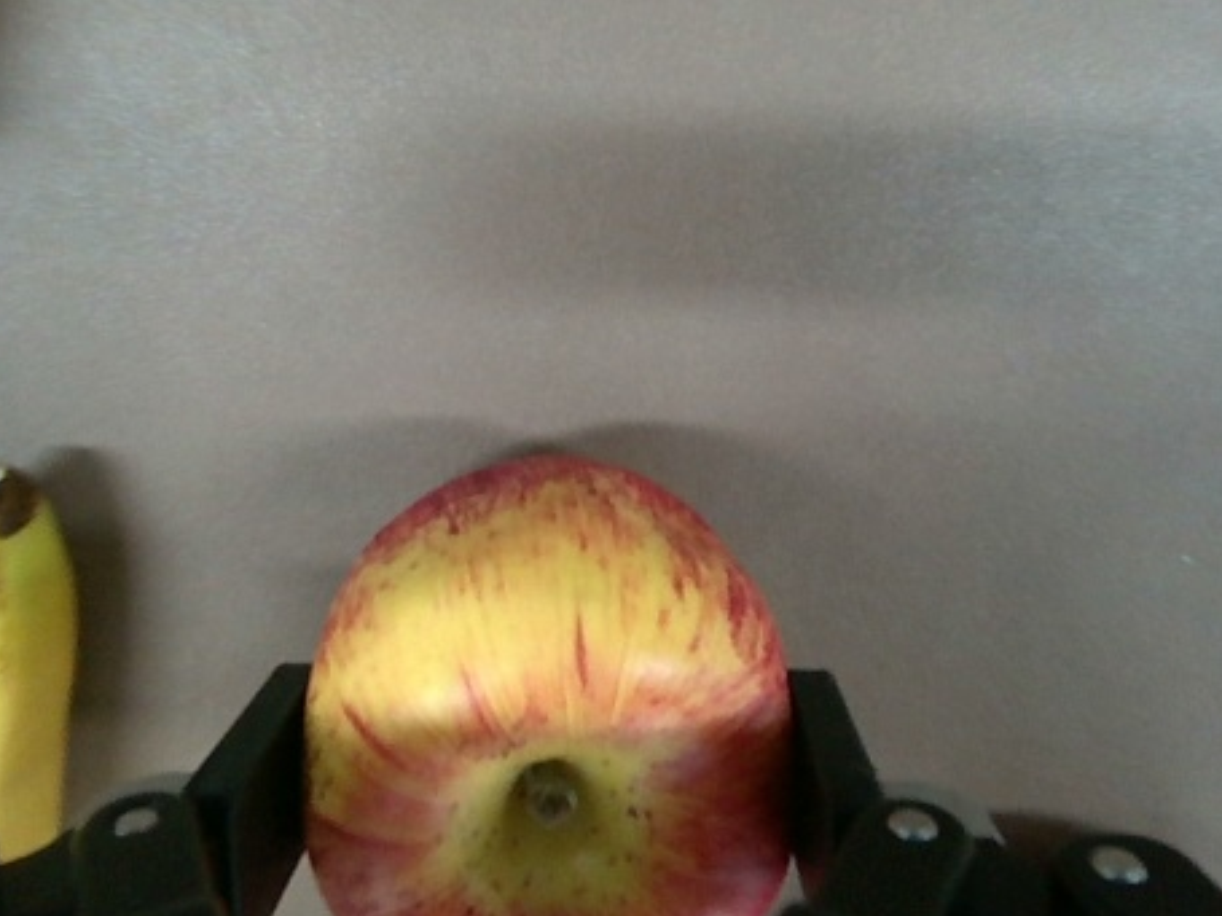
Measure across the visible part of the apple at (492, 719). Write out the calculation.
Physical span ≈ 6.1 cm
Opposite edges: (307, 719), (790, 719)
Apparent span = 790 − 307 = 483 px
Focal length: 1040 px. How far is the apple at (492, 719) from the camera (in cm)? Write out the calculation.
Distance from the camera = focal length × physical span / apparent span = 1040 × 6.1 / 483 = 13.1 cm
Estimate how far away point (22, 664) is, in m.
0.164
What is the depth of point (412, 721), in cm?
12.2
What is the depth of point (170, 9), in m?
0.176
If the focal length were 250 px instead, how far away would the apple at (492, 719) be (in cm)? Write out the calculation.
Distance from the camera = focal length × physical span / apparent span = 250 × 6.1 / 483 = 3.2 cm
